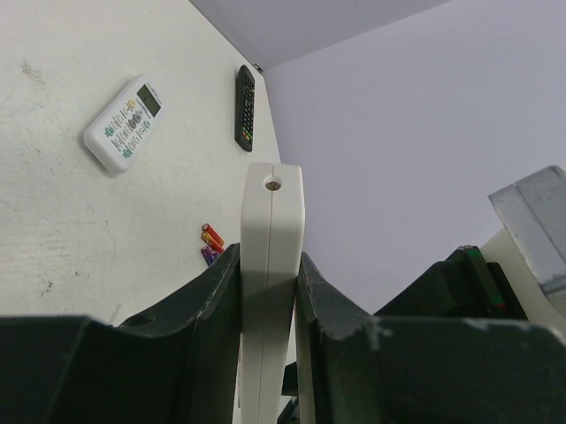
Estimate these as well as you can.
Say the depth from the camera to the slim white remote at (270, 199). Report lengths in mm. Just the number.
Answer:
109
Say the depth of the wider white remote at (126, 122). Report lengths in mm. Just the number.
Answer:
340
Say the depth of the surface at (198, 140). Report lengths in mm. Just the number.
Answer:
508
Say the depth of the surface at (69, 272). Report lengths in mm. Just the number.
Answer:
272
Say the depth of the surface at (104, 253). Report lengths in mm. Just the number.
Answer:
309
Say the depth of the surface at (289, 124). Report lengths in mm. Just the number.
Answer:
897
